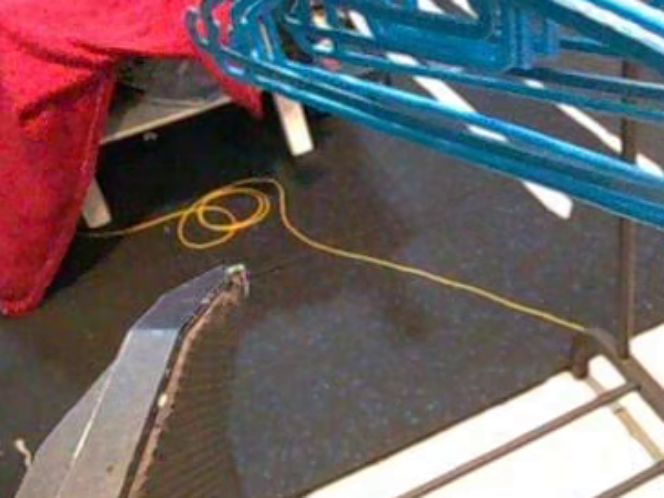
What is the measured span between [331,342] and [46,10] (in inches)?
26.99

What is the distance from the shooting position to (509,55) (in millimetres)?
192

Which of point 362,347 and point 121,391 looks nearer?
point 121,391

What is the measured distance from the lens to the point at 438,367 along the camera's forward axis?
1067 millimetres

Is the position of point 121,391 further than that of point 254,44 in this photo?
No

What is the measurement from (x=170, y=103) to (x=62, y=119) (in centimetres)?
27.9

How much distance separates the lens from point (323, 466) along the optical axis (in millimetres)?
996

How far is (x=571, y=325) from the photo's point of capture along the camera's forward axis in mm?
1067

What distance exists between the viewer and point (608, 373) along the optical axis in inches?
39.35

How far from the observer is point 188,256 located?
54.21 inches

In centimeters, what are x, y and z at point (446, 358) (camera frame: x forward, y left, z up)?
(107.5, -16.6, -15.6)

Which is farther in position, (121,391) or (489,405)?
(489,405)

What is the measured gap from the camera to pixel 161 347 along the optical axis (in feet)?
0.29

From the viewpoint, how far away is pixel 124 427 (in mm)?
79

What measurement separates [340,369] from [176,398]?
1.03 meters

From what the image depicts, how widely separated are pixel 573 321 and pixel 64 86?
843 millimetres

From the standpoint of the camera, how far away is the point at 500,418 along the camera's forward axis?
0.99 m

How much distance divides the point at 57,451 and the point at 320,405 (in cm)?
100.8

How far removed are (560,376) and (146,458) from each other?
1.01 m

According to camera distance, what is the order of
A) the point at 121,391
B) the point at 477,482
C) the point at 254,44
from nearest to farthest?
the point at 121,391 < the point at 254,44 < the point at 477,482

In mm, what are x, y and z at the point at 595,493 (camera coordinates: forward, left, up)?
(891, -317, -293)

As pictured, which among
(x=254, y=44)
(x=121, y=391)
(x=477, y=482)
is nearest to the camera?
(x=121, y=391)

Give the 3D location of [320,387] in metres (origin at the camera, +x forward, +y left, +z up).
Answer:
(1.089, 0.014, -0.197)
